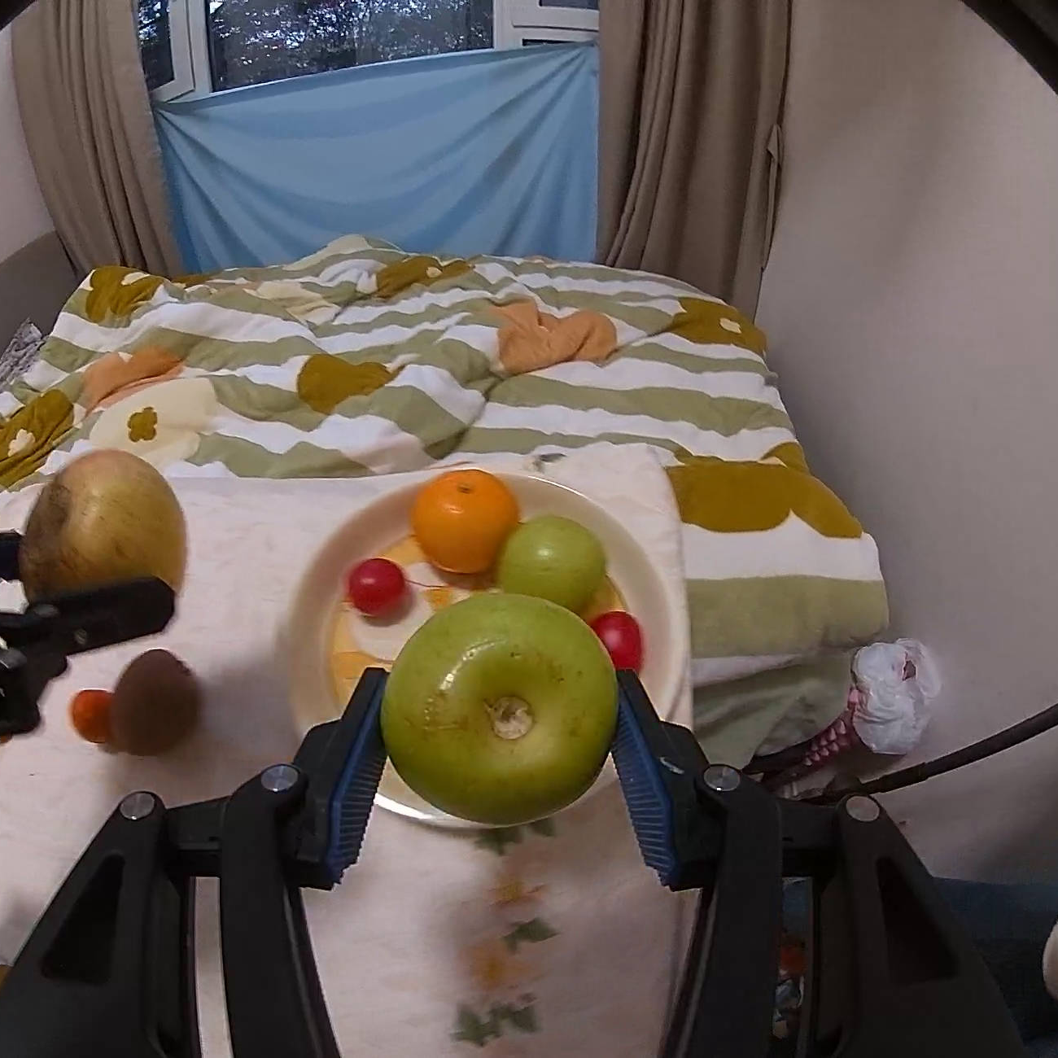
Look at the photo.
[request] The large orange width? Roughly is fine.
[reply] The span of the large orange from edge to edge is 5 centimetres.
[request] I'd like to know the width of the large apple near x=502, y=696. Roughly is fine.
[reply] To grasp the large apple near x=502, y=696, the gripper must open about 5 centimetres.
[request] Range to the large apple near x=502, y=696? Roughly is fine.
[reply] The camera is separated from the large apple near x=502, y=696 by 9 centimetres.
